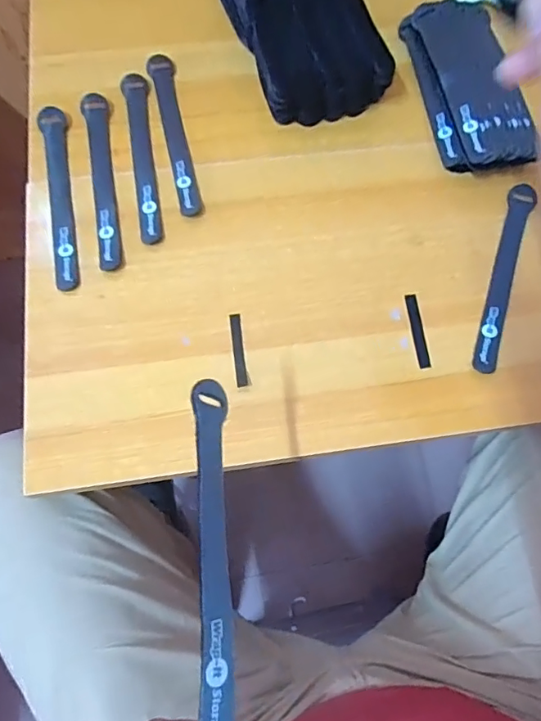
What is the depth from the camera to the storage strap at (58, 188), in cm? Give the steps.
Edges: (51, 106), (65, 291)
Actual size across the line of sight ≈ 17.3 cm
Apparent size = √((65 − 51)² + (291 − 106)²) = 186 px
Focal length ≈ 500 px
Distance from the camera = focal length × actual size / apparent size = 500 × 17.3 / 186 = 46.5 cm
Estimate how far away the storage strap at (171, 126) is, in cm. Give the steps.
Edges: (158, 54), (196, 217)
Actual size across the line of sight ≈ 16.2 cm
Apparent size = √((196 − 158)² + (217 − 54)²) = 167 px
Distance from the camera = focal length × actual size / apparent size = 500 × 16.2 / 167 = 48.5 cm
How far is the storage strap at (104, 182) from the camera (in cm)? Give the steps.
Edges: (94, 92), (115, 271)
Actual size across the line of sight ≈ 16.9 cm
Apparent size = √((115 − 94)² + (271 − 92)²) = 180 px
Distance from the camera = focal length × actual size / apparent size = 500 × 16.9 / 180 = 46.9 cm
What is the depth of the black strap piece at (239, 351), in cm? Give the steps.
Edges: (233, 314), (243, 388)
Actual size across the line of sight ≈ 6.3 cm
Apparent size = √((243 − 233)² + (388 − 314)²) = 75 px
Distance from the camera = focal length × actual size / apparent size = 500 × 6.3 / 75 = 42.0 cm
